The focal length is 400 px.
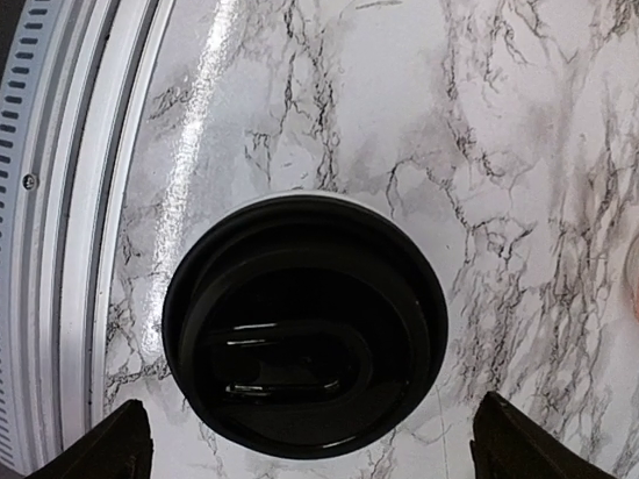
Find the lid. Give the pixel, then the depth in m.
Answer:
[304,326], 0.103 m

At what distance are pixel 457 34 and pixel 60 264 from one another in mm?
297

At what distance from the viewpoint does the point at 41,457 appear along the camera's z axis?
257mm

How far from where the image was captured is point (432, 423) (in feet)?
0.830

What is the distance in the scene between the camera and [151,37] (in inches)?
8.23

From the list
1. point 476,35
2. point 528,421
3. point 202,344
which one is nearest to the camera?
point 528,421

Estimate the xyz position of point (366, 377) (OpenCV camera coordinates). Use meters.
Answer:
(0.013, 0.039, 0.108)

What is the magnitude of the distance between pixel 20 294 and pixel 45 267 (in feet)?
0.117

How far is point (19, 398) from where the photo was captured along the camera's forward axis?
9.74 inches

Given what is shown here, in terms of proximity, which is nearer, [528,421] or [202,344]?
[528,421]

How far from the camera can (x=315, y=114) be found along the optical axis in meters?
0.219

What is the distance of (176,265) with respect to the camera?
0.755 ft

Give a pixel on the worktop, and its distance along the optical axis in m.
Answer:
(504,87), 0.219 m

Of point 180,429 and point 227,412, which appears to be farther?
point 180,429

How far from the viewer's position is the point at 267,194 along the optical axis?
225mm

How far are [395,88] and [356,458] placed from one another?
0.246 meters

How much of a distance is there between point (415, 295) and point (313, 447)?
0.060 m

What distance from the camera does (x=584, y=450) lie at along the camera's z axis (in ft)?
0.876

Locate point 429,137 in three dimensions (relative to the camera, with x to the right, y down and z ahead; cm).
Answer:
(6.4, -5.9, 22.3)
